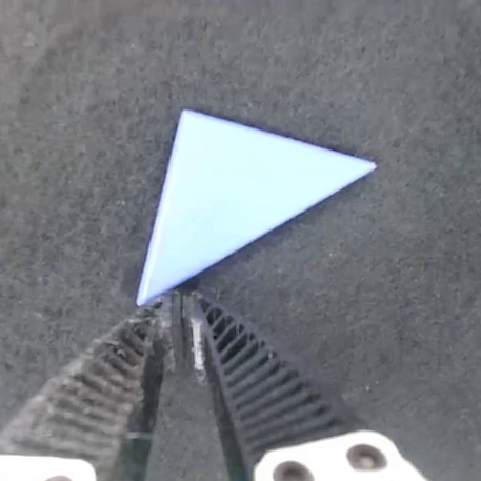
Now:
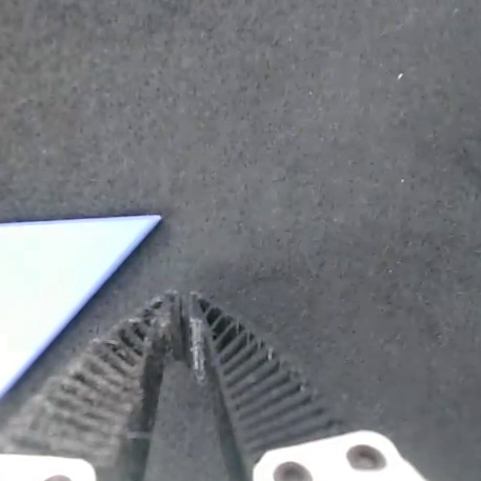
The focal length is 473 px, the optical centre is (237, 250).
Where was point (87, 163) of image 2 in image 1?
[318, 77]
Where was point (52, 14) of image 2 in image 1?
out of view
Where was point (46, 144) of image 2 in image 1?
[285, 38]
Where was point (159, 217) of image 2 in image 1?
[368, 165]
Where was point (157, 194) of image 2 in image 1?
[373, 138]
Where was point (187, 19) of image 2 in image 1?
out of view
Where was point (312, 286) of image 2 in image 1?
[474, 289]
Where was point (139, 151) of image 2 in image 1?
[375, 83]
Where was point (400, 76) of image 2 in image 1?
out of view
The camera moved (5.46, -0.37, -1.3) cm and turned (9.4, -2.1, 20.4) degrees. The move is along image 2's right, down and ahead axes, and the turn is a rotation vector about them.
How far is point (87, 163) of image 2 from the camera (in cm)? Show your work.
Match in image 1: (318, 77)
Lens distortion: small
Corrected for the turn = (318, 77) rotated by (-9.4, 2.1, -20.4) degrees = (282, 139)
Shift in x = 282 − 87 = 195 px
Pixels from centre = 282 − 237 = 45 px
Depth = (focal length × move right − pixels from centre × move ahead) / shift = (473 × 5.46 − 45 × (-1.3)) / 195 = (2582.58 − (-58.5)) / 195 = 2641.08 / 195 = 13.5 cm
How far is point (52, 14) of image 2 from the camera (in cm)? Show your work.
Match in image 1: out of view, so can't triangulate
Depth ≈ 13.4 cm
